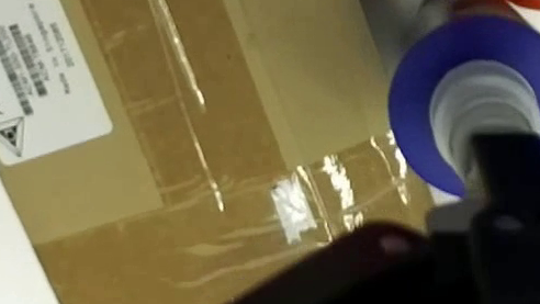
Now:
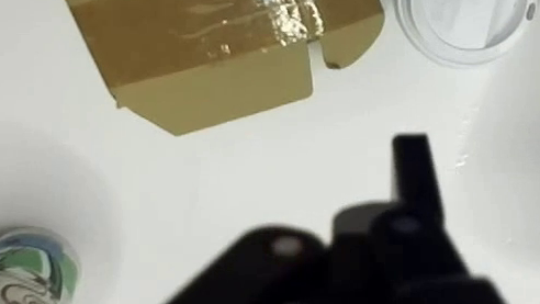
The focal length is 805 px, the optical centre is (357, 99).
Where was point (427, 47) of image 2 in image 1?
hidden
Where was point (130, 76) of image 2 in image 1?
out of view
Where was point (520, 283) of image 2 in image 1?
out of view
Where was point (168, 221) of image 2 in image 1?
out of view
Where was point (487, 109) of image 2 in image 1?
out of view
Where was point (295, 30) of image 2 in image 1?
hidden
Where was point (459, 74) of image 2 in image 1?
out of view
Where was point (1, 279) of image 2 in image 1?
out of view
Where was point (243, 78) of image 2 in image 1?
out of view
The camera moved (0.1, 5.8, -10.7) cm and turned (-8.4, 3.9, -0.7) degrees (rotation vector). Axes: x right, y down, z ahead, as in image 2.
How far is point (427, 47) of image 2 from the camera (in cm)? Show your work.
Same point in image 1: hidden, so can't triangulate
Depth ≈ 47.3 cm
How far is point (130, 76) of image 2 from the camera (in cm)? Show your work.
Same point in image 1: out of view, so can't triangulate
Depth ≈ 43.3 cm
